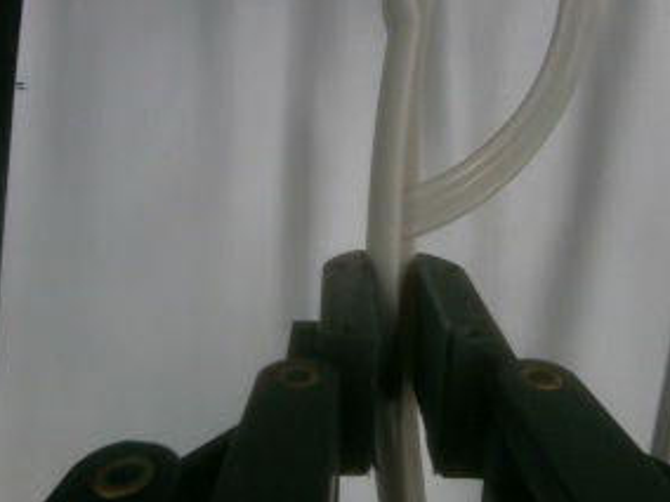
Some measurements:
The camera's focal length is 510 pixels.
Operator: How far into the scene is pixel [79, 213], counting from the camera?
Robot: 176 mm.
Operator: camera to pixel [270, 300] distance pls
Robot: 175 mm.
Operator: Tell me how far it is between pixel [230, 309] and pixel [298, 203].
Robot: 43 mm.
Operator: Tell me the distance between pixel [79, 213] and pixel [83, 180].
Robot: 12 mm.
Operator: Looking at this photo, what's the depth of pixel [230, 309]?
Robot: 175 mm.
